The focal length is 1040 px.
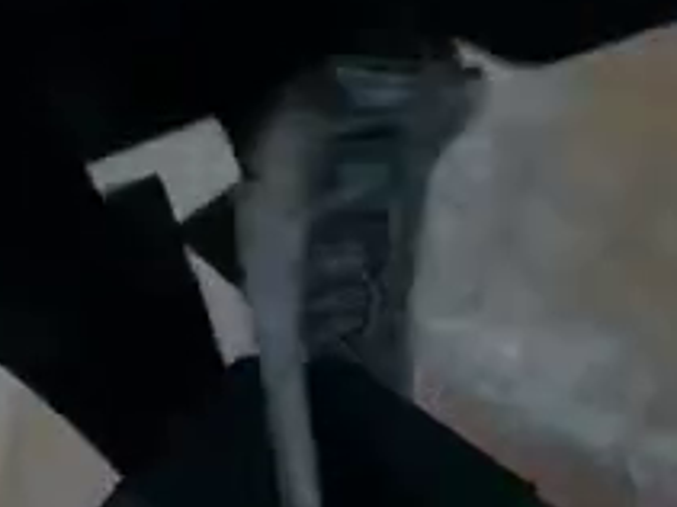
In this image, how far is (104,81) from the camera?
14.2 centimetres

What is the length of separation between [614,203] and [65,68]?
0.663 ft

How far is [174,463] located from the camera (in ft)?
0.25

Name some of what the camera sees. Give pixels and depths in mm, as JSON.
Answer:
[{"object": "wrap", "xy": [341, 255], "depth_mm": 135}]

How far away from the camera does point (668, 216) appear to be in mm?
299

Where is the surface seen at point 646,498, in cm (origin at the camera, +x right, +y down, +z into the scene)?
(6.9, 5.6, 25.0)

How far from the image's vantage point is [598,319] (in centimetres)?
28.3

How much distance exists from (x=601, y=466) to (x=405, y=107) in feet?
0.49

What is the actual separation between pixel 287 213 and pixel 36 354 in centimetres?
5.6

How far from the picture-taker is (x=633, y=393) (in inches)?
10.54

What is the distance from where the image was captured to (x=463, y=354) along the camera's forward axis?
285 millimetres

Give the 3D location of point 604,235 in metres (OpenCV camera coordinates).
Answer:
(0.072, -0.005, 0.300)

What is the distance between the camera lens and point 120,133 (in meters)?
0.15

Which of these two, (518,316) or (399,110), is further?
(518,316)

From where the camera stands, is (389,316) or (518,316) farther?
(518,316)

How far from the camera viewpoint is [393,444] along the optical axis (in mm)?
83
